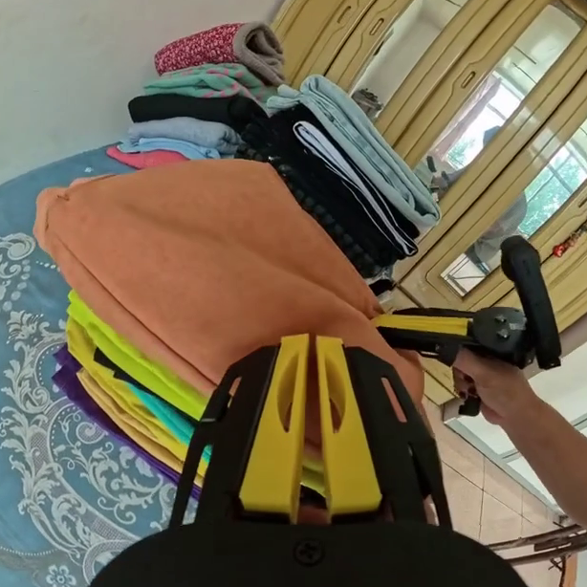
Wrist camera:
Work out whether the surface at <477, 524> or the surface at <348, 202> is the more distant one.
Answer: The surface at <477, 524>
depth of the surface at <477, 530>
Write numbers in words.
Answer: One hundred four centimetres
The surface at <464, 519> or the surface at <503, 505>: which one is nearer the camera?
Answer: The surface at <464, 519>
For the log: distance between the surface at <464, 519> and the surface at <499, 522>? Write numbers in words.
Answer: Fifty-four centimetres
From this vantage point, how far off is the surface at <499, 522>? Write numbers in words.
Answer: One hundred thirteen centimetres
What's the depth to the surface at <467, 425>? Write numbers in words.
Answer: One hundred fifty centimetres
